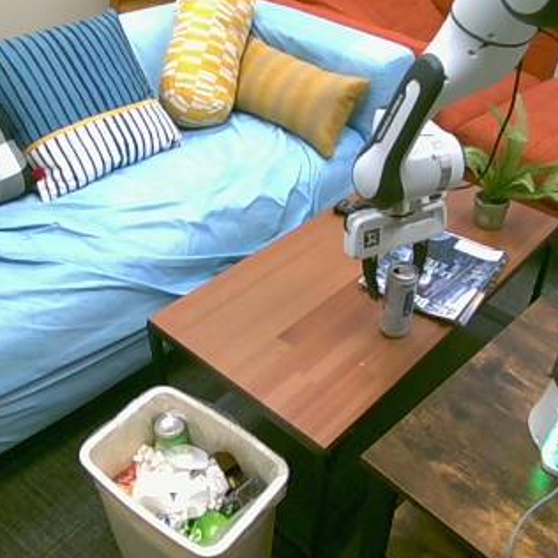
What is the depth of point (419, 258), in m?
1.260
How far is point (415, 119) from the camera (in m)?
0.934
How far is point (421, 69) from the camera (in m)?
0.911
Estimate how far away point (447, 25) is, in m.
0.900
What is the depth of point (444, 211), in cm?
122.9
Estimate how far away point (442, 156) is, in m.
1.043
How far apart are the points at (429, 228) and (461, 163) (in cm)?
20.4
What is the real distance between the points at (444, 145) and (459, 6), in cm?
23.7
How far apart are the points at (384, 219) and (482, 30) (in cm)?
40.1
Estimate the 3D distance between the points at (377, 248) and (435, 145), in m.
0.223
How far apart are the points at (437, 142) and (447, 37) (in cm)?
19.5
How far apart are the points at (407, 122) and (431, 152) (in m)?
0.113
